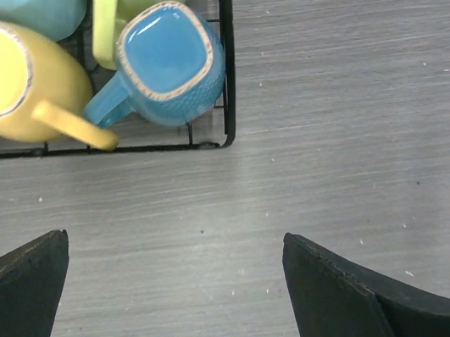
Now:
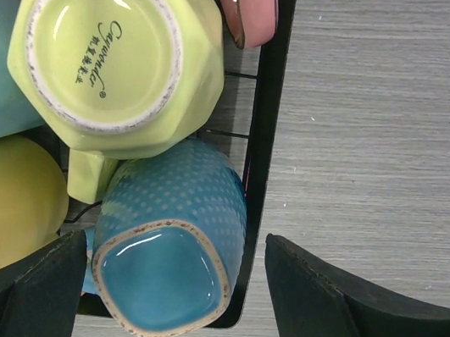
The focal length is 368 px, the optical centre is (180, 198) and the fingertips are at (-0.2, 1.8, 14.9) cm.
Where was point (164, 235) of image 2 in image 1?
[165, 16]
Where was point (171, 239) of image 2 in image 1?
[170, 20]
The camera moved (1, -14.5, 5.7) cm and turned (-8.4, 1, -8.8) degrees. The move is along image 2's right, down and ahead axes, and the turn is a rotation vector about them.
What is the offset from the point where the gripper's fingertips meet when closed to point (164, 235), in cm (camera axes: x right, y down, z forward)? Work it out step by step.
Same point in image 1: (165, 16)
Lens distortion: small
With the camera's turn undone = (165, 16) rotated by (8.4, -1, 8.8) degrees = (192, -58)
Parallax in y = -58 − 235 = -293 px
Pixels from centre = -58 − 198 = -256 px
Depth = (focal length × move down − pixels from centre × move ahead) / parallax = (368 × (-14.5) − (-256) × 5.7) / (-293) = (-5336 − (-1459.2)) / (-293) = -3876.8 / (-293) = 13.2 cm
Right of the camera = (x − centre x) × depth / focal length = (164 − 180) × 13.2 / 368 = -0.6 cm
Down from the camera = (y − centre y) × depth / focal length = (235 − 198) × 13.2 / 368 = 1.3 cm
From the fingertips = (right, down, depth) − fingertips = (-0.6, 1.3, 13.2) − (-0.2, 1.8, 14.9) = (-0.4, -0.5, -1.7) cm
Between the fingers? maybe
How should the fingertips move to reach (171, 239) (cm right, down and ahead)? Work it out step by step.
Same point in image 1: (170, 20)
Lens distortion: small
With the camera's turn undone = (170, 20) rotated by (8.4, -1, 8.8) degrees = (197, -52)
Parallax in y = -52 − 239 = -291 px
Pixels from centre = -52 − 198 = -250 px
Depth = (focal length × move down − pixels from centre × move ahead) / parallax = (368 × (-14.5) − (-250) × 5.7) / (-291) = (-5336 − (-1425)) / (-291) = -3911 / (-291) = 13.4 cm
Right of the camera = (x − centre x) × depth / focal length = (171 − 180) × 13.4 / 368 = -0.3 cm
Down from the camera = (y − centre y) × depth / focal length = (239 − 198) × 13.4 / 368 = 1.5 cm
From the fingertips = (right, down, depth) − fingertips = (-0.3, 1.5, 13.4) − (-0.2, 1.8, 14.9) = (-0.1, -0.3, -1.5) cm
Between the fingers? maybe
